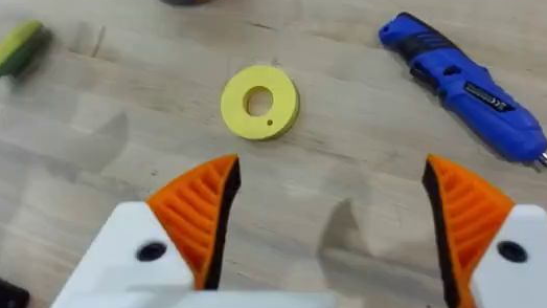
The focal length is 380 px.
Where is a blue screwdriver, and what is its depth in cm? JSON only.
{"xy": [497, 117], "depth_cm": 36.8}
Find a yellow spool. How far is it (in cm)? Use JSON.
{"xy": [265, 127], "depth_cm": 42.9}
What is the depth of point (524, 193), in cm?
38.7
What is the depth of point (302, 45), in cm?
46.2
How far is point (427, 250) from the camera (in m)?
0.39
